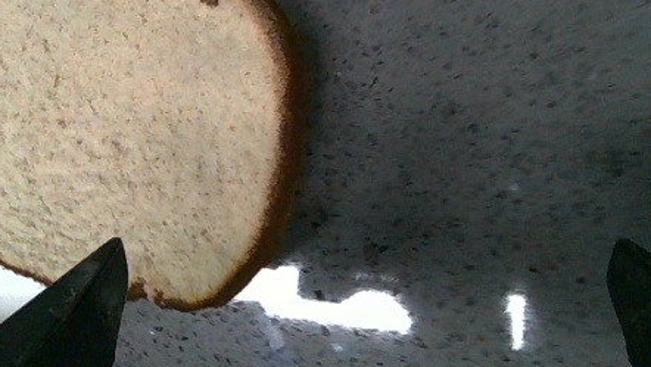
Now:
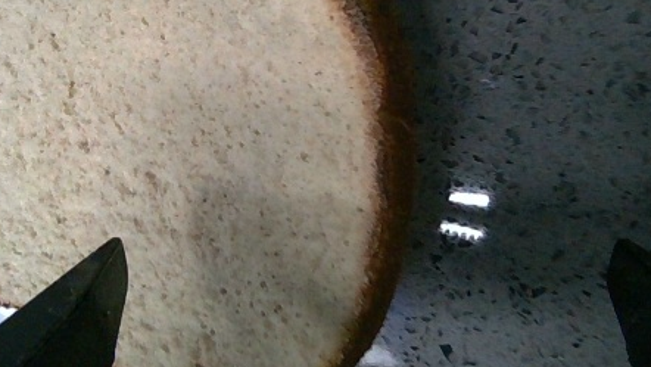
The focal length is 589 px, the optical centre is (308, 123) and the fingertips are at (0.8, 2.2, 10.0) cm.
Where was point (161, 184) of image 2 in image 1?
[123, 149]
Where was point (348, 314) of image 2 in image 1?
[254, 228]
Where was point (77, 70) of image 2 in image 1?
[63, 67]
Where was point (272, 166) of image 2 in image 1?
[210, 133]
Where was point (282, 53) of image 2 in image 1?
[223, 60]
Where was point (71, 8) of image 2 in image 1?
[65, 22]
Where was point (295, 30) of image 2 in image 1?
[234, 45]
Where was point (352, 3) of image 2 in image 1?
[273, 30]
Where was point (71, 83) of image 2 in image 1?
[56, 76]
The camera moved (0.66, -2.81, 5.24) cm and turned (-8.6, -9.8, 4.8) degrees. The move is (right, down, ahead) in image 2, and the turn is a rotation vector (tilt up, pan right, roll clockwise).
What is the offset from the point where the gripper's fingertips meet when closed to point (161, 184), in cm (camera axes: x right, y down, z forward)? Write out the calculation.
Match in image 1: (123, 149)
Lens distortion: small
Corrected for the turn = (123, 149) rotated by (8.6, 9.8, -4.8) degrees = (228, 72)
Disparity in y = 72 - 184 = -112 px
Pixels from centre = 72 - 123 = -51 px
Depth = (focal length × move down - pixels from centre × move ahead) / disparity = (589 × (-2.81) - (-51) × 5.24) / (-112) = (-1655.09 - (-267.24)) / (-112) = -1387.85 / (-112) = 12.4 cm
Right of the camera = (x - centre x) × depth / focal length = (161 - 308) × 12.4 / 589 = -3.1 cm
Down from the camera = (y - centre y) × depth / focal length = (184 - 123) × 12.4 / 589 = 1.3 cm
Offset = (right, down, depth) - fingertips = (-3.1, 1.3, 12.4) - (0.8, 2.2, 10.0) = (-3.9, -0.9, 2.4) cm
If I closed now, would that point be between the fingertips? no
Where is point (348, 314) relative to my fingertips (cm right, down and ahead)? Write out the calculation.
Match in image 1: (254, 228)
Lens distortion: small
Corrected for the turn = (254, 228) rotated by (8.6, 9.8, -4.8) degrees = (360, 138)
Disparity in y = 138 - 314 = -176 px
Pixels from centre = 138 - 123 = 15 px
Depth = (focal length × move down - pixels from centre × move ahead) / disparity = (589 × (-2.81) - 15 × 5.24) / (-176) = (-1655.09 - 78.6) / (-176) = -1733.69 / (-176) = 9.9 cm
Right of the camera = (x - centre x) × depth / focal length = (348 - 308) × 9.9 / 589 = 0.7 cm
Down from the camera = (y - centre y) × depth / focal length = (314 - 123) × 9.9 / 589 = 3.2 cm
Offset = (right, down, depth) - fingertips = (0.7, 3.2, 9.9) - (0.8, 2.2, 10.0) = (-0.1, 1.0, -0.1) cm
If I closed now, would that point be between the fingertips? yes
